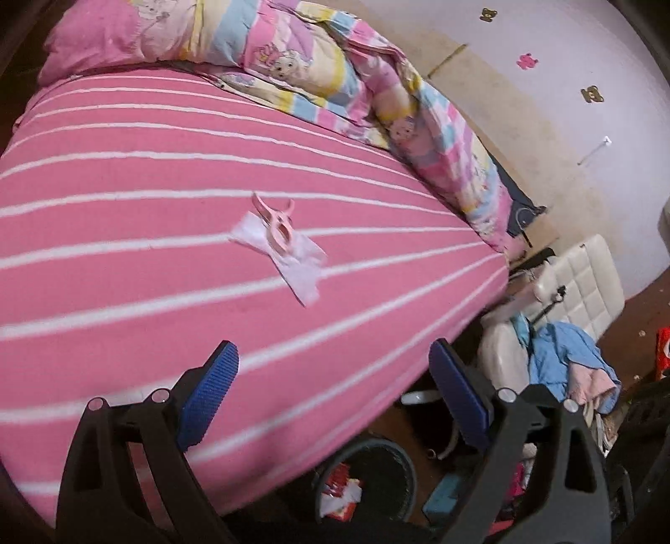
Find the distance between the spot at pixel (216, 175) and the spot at pixel (329, 124). Report lengths in mm. Number only. 388
Is it the spot at pixel (211, 300) or the spot at pixel (463, 452) that's farther from the camera? spot at pixel (463, 452)
Which one's nearer, the spot at pixel (289, 383) or the spot at pixel (531, 196)? spot at pixel (289, 383)
How far is the spot at pixel (261, 178) from where the picture was taken? Report lengths in mm. Number only. 334
Which is the more faraway one, the spot at pixel (329, 124) or the spot at pixel (216, 175)? spot at pixel (329, 124)
